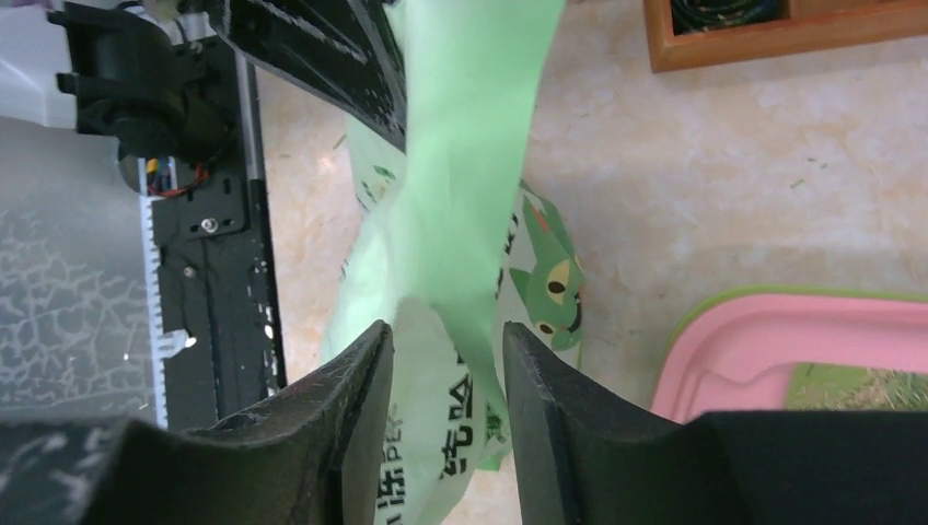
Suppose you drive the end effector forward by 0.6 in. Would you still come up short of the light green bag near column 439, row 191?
Yes.

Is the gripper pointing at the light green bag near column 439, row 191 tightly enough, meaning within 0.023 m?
No.

